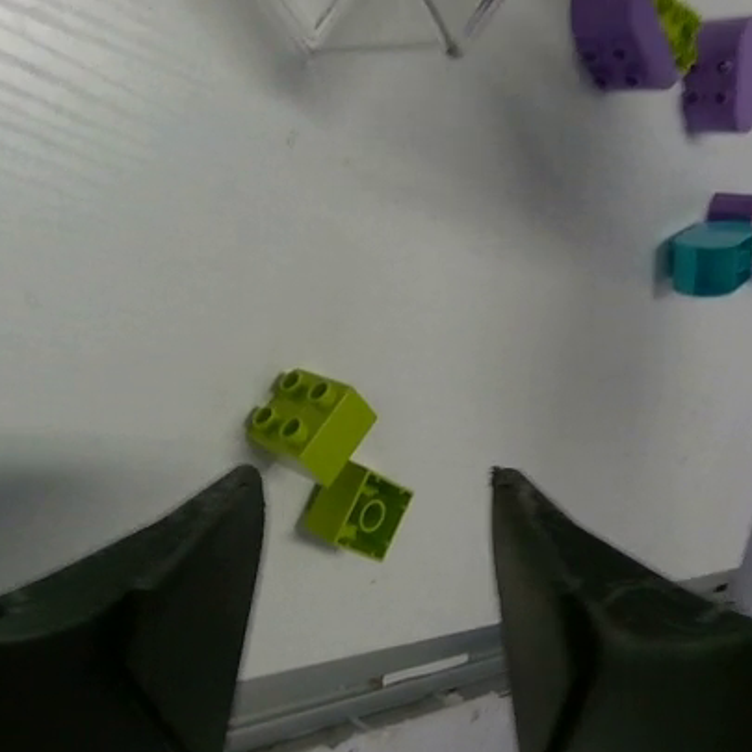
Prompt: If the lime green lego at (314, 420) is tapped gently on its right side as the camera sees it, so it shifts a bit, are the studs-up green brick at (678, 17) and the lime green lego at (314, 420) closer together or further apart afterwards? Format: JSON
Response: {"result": "further apart"}

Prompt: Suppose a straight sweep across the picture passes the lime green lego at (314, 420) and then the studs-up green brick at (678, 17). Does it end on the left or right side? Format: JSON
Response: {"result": "right"}

